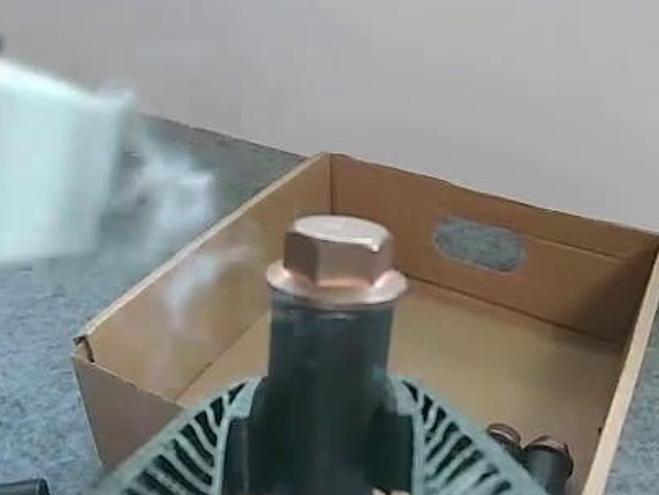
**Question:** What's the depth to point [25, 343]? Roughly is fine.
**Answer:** 394mm

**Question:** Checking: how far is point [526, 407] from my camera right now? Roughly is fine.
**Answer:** 336mm

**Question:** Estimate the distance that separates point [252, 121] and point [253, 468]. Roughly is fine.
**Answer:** 478mm

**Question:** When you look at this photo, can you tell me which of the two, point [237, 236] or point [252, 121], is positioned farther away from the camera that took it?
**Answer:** point [252, 121]

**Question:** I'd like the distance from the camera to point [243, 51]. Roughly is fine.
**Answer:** 541mm

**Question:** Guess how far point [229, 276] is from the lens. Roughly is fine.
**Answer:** 329mm

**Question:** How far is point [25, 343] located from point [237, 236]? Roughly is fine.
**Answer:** 140mm

